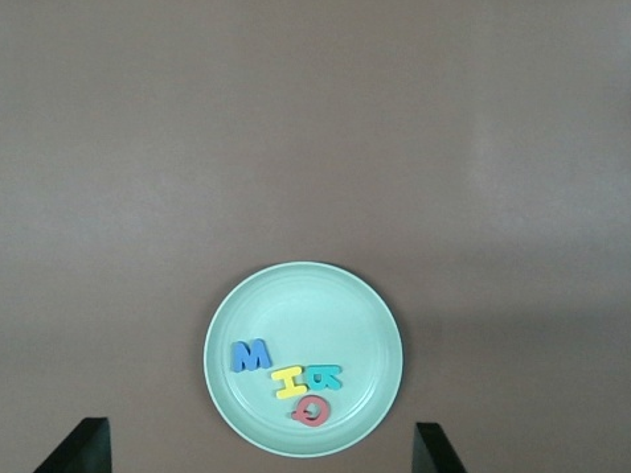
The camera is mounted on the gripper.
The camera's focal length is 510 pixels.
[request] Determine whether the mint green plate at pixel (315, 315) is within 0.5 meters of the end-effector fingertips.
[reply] yes
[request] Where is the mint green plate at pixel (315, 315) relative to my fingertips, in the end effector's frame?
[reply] 0.031 meters right, 0.033 meters down and 0.366 meters forward
